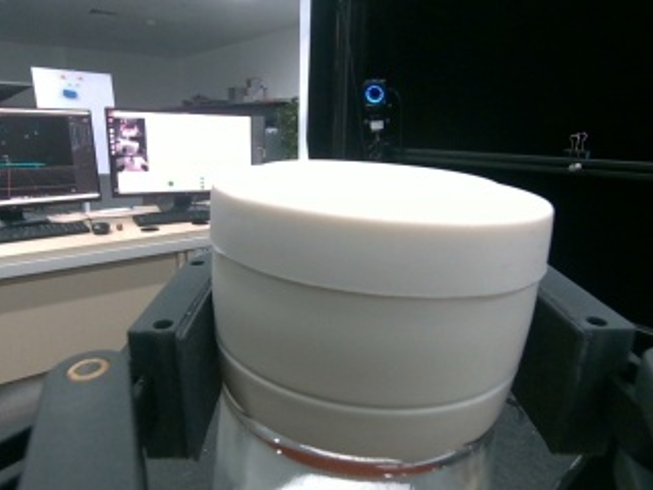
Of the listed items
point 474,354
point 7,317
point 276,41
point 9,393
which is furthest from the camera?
point 276,41

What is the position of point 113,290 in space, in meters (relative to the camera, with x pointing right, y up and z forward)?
(-0.670, -0.145, 1.385)

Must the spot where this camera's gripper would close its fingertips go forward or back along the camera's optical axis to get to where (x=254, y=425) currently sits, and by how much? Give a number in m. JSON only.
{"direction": "back", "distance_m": 0.038}

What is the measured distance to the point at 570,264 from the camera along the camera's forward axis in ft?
3.293

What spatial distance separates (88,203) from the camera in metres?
1.698

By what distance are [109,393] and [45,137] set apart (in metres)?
1.748

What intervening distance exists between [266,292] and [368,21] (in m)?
1.315

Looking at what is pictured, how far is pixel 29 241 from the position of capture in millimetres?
1330

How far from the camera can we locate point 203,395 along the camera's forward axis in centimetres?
8.0

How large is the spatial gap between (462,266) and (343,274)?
1.6 cm

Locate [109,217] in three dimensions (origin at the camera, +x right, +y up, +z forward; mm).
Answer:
(-789, 100, 1601)

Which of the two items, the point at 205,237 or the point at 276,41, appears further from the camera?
the point at 276,41

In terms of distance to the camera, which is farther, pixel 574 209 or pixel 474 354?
pixel 574 209

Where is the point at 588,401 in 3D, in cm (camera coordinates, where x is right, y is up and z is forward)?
(4.5, -2.7, 7.6)

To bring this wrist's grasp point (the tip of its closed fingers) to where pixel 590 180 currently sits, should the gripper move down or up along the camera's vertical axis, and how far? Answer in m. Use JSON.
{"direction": "up", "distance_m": 0.144}

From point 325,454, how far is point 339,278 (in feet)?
0.098

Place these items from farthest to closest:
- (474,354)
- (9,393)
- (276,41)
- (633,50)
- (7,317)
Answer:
(276,41) → (9,393) → (7,317) → (633,50) → (474,354)

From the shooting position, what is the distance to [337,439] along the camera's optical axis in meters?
0.068

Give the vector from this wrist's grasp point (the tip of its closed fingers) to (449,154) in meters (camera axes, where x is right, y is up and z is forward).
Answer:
(0.314, 0.245, 1.049)

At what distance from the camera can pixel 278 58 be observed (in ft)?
14.899

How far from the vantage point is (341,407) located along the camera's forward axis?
6.6 centimetres

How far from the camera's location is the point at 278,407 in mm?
71

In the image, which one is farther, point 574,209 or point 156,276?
point 156,276

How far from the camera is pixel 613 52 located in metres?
0.866

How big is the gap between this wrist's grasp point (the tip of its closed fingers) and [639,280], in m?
1.016

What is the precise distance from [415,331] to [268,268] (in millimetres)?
23

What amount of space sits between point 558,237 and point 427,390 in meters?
1.079
